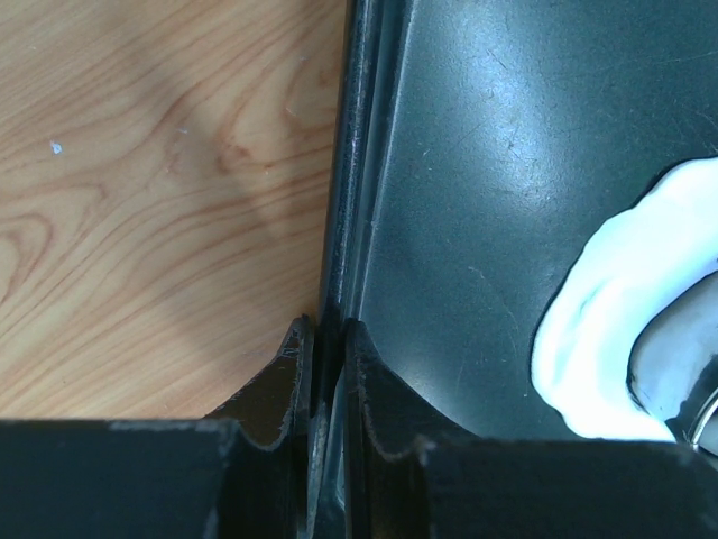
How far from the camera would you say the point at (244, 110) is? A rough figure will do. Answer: 0.12 metres
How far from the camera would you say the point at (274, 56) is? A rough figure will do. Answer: 0.12 metres
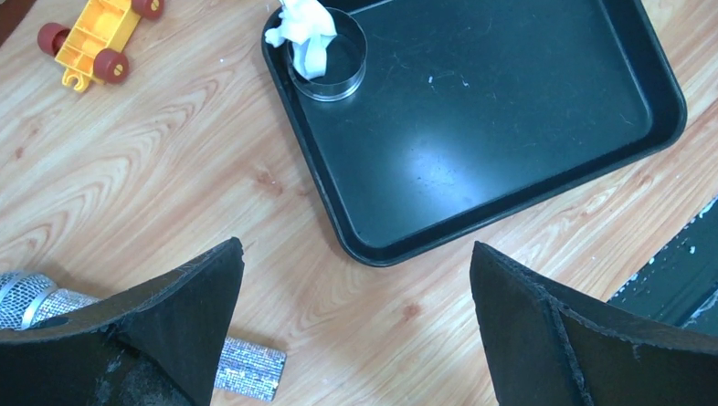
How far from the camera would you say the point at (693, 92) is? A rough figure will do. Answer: 0.39 metres
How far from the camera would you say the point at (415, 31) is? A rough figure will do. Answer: 0.37 metres
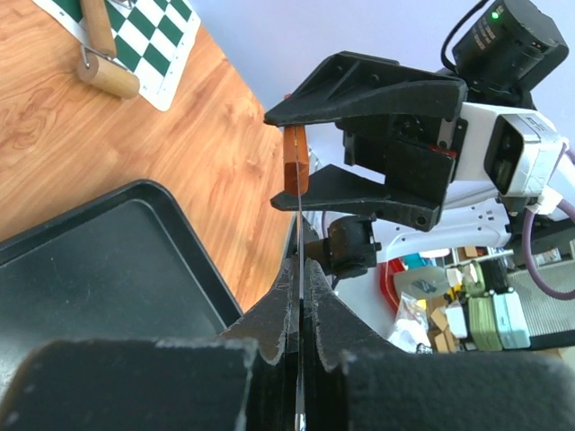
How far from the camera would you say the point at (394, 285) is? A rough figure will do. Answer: 1.04 metres
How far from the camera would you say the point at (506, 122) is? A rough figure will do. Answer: 0.24 metres
